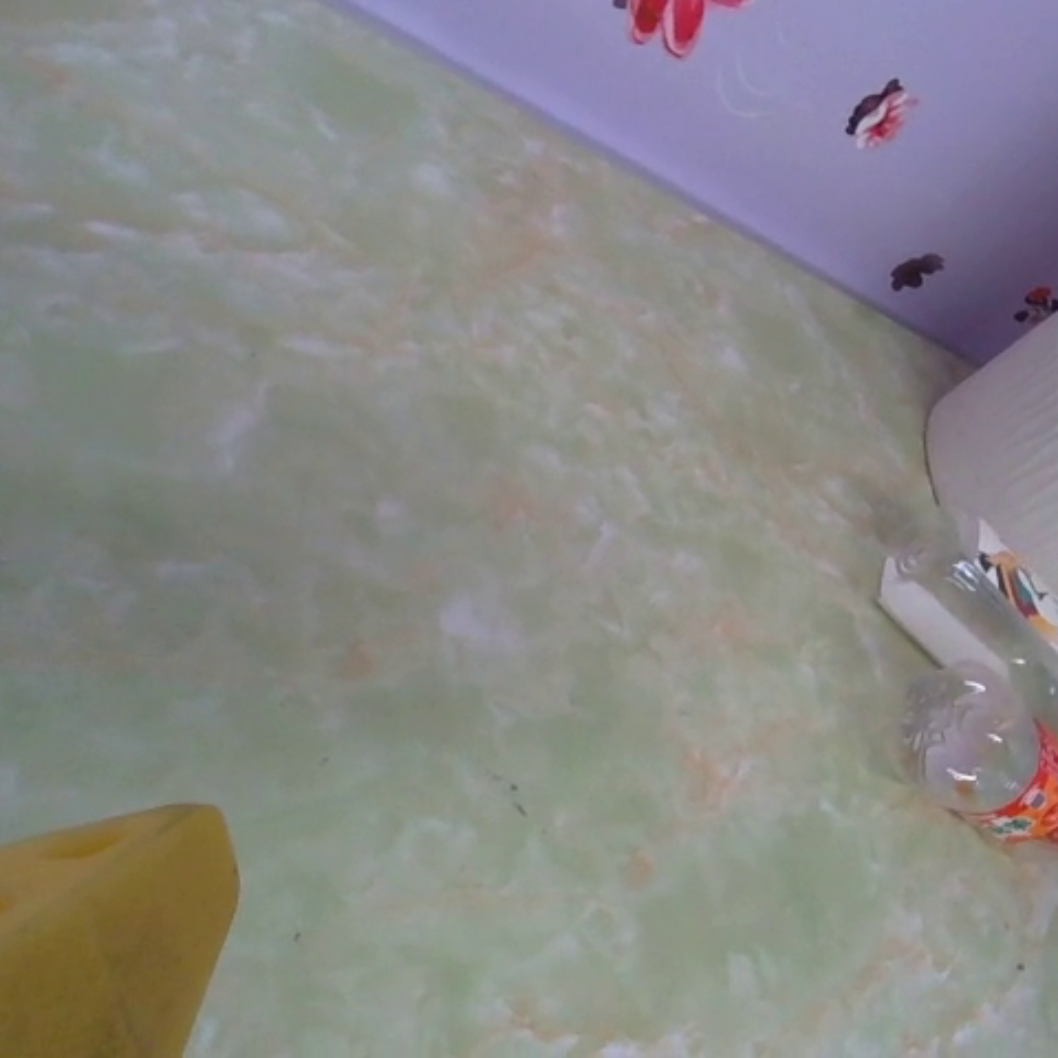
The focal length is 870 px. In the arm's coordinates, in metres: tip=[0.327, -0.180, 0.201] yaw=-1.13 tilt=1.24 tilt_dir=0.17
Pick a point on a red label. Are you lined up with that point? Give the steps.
Red label: pixel (1037, 807)
Spot straight below the gripper: (211, 989)
Offset right in the picture ≈ 0.312 m
Offset up in the picture ≈ 0.099 m
Picture right, in the arm's axes = (cos(yaw), sin(yaw)) = (cos(-1.13), sin(-1.13)) = (0.427, -0.904)
Picture up, in the arm's axes = (-sin(yaw), cos(yaw)) = (0.904, 0.427)
Move = offset right · picture right + offset up · picture up = 0.312 · (0.427, -0.904) + 0.099 · (0.904, 0.427) = (0.223, -0.240) m
New position = tip + move = (0.327, -0.180) + (0.223, -0.240) = (0.550, -0.420) m
Length of the move = √(0.223² + (-0.240)²) = 0.328 m
Lined up (within 0.02 m)? 0.328 ≥ 0.02, so no
